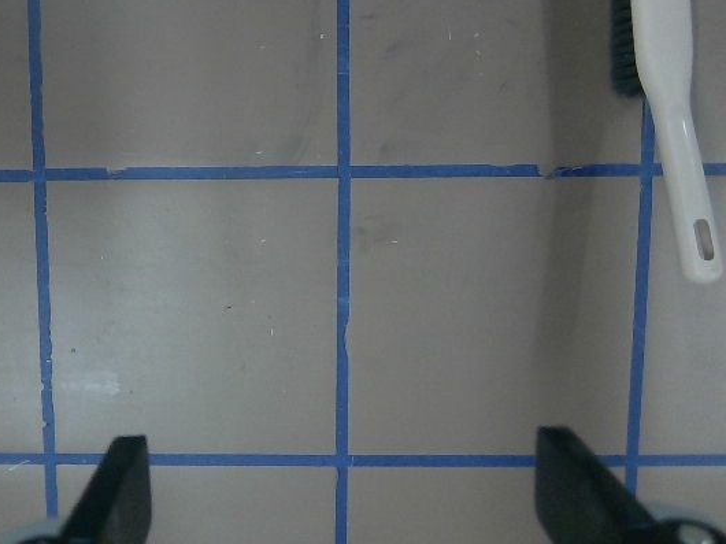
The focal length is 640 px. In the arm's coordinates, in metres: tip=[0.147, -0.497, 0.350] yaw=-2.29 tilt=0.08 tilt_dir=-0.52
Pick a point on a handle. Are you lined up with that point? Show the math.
Handle: at (676, 132)
Going straight down, the gripper lands at: (317, 277)
Error right in the image: about 0.248 m
Error up in the image: about 0.103 m
Image right, in the arm's axes = (cos(yaw), sin(yaw)) = (cos(-2.29), sin(-2.29)) = (-0.659, -0.752)
Image up, in the arm's axes = (-sin(yaw), cos(yaw)) = (0.752, -0.659)
Move = error right * image right + error up * image up = 0.248 * (-0.659, -0.752) + 0.103 * (0.752, -0.659) = (-0.086, -0.254) m
New position = tip + move = (0.147, -0.497) + (-0.086, -0.254) = (0.061, -0.751) m
Distance to move = sqrt((-0.086)^2 + (-0.254)^2) = 0.268 m
Lined up (within 0.02 m)? 0.268 >= 0.02, so no
